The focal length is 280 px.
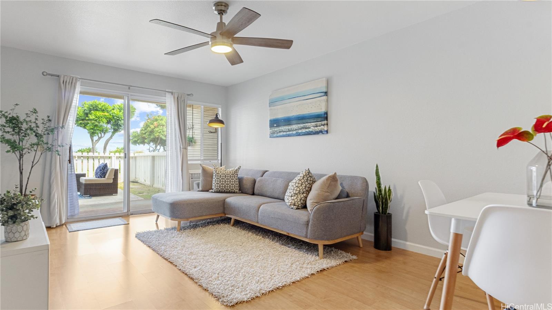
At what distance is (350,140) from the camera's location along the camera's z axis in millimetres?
3750

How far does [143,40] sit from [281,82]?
2.15m

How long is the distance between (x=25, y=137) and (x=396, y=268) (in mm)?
4778

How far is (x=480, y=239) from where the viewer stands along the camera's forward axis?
1.21m

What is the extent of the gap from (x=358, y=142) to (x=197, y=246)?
2317 millimetres

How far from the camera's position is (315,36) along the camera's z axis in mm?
3455

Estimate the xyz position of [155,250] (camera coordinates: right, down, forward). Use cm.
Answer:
(-130, 103, 306)

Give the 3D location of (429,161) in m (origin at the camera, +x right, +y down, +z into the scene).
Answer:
(1.62, 0.07, 3.00)

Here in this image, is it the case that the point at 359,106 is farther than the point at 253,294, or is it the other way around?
the point at 359,106

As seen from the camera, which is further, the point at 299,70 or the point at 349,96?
the point at 299,70

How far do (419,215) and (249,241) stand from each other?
1903mm

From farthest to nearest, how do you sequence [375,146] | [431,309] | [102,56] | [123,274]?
[102,56], [375,146], [123,274], [431,309]

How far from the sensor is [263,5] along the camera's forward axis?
8.98 ft

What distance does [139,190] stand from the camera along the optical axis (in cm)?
509

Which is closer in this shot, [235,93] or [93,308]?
[93,308]

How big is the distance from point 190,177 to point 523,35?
5178mm

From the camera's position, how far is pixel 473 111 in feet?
8.87

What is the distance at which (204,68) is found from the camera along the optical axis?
4.80 m

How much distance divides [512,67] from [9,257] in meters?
3.77

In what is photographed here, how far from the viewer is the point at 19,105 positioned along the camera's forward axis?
390cm

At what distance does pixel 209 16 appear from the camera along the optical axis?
2.95 metres

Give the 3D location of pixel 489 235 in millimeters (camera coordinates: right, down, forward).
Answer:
(879, 333, 1172)

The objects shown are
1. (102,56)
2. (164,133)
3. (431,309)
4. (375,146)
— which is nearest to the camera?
(431,309)
